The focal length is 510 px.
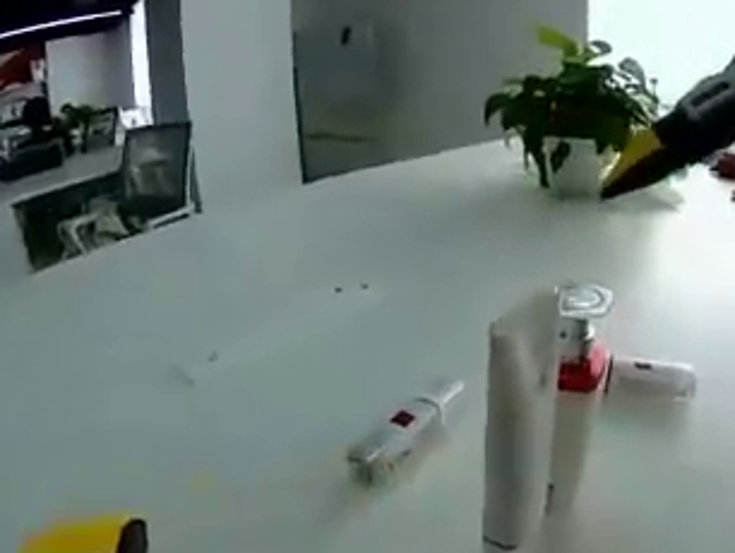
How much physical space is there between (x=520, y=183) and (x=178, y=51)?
235.9 centimetres

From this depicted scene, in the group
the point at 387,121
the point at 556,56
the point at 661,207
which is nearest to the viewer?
the point at 661,207

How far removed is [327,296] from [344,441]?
0.914 ft

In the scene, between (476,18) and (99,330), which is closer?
(99,330)

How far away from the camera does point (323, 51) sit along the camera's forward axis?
362.7 centimetres

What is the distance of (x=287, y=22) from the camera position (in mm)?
2934

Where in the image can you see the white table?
(34,407)

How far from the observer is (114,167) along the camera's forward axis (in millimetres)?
2259

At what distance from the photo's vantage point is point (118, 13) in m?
4.597

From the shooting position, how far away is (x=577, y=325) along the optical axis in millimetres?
244

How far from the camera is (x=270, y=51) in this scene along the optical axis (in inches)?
115.48

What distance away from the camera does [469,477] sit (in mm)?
347

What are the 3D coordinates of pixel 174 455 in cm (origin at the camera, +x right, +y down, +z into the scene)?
(-17.1, 15.0, 39.6)

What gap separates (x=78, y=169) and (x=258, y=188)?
118.7cm

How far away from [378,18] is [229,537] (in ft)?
11.716

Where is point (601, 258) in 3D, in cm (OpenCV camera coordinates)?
(34.3, -2.8, 69.2)

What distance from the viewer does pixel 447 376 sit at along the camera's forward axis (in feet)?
1.541

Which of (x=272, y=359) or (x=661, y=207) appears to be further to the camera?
(x=661, y=207)
